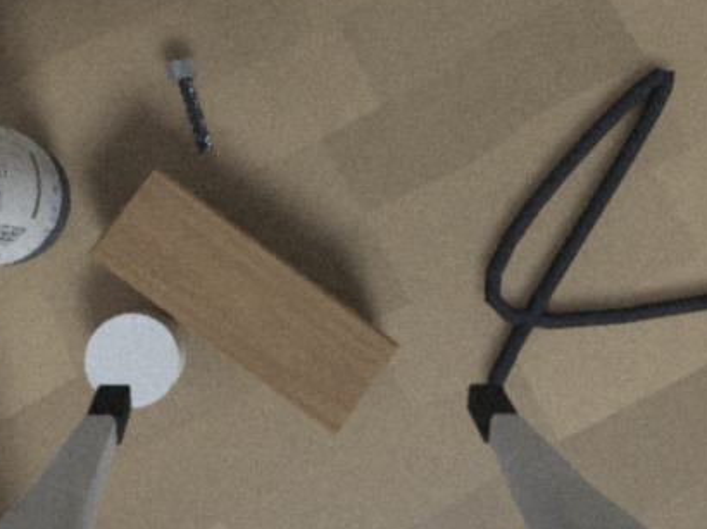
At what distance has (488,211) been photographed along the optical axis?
12.26 inches

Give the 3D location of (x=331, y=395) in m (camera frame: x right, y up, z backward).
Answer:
(-0.007, -0.042, -0.266)

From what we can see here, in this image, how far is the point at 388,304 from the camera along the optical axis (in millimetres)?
307

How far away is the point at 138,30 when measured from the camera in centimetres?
29.8

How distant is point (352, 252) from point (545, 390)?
88 millimetres

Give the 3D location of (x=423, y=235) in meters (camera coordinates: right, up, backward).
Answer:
(0.026, 0.011, -0.309)

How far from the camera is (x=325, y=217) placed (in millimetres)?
305

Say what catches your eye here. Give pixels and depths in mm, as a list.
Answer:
- cap [137, 355]: 275 mm
- block [244, 300]: 263 mm
- bolt [192, 104]: 292 mm

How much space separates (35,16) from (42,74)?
2.3cm

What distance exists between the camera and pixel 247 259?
0.865 feet

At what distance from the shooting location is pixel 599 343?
315 millimetres

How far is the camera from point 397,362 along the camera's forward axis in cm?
30.8

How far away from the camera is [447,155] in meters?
0.310
